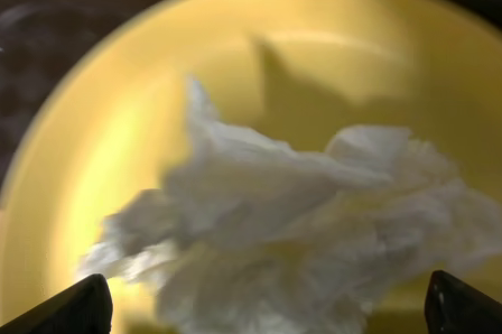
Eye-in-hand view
### Give me the in-plane correction for aiming the gripper at the round yellow plate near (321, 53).
20 mm to the right; 57 mm up

### how far ahead along the gripper direction is the round yellow plate
56 mm

